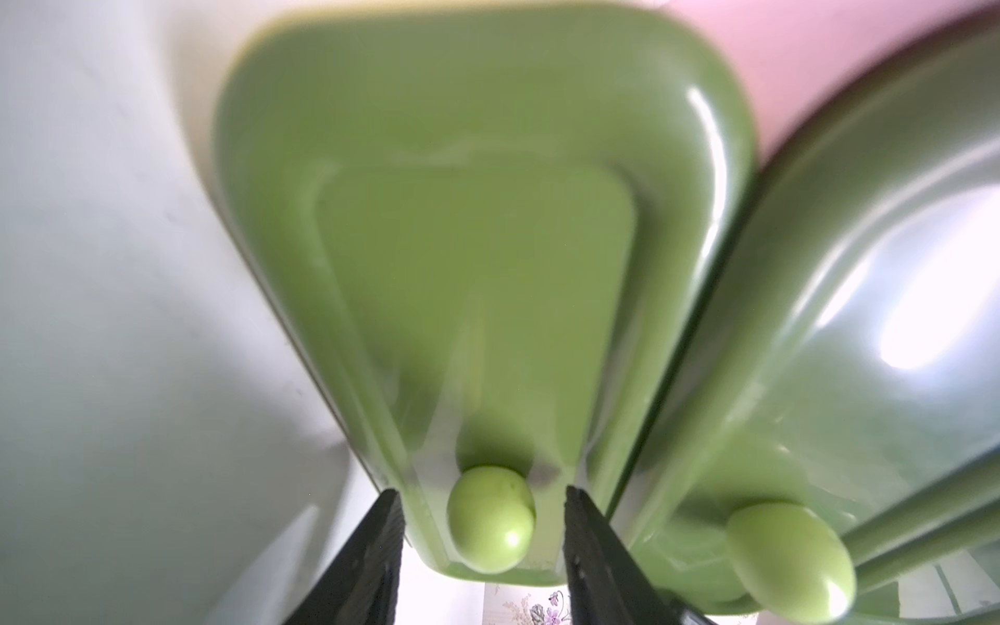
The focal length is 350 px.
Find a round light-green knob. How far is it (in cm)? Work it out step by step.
Pixel: (491, 502)
Edges: (447, 520), (535, 520)
Size in the image = 535 − 447 = 88 px
Physical size ≈ 2.3 cm
Depth = focal length × physical size / size in the image = 350 × 2.3 / 88 = 9.1 cm
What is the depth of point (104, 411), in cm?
4.1
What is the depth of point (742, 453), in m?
0.09
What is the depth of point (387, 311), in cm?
6.4
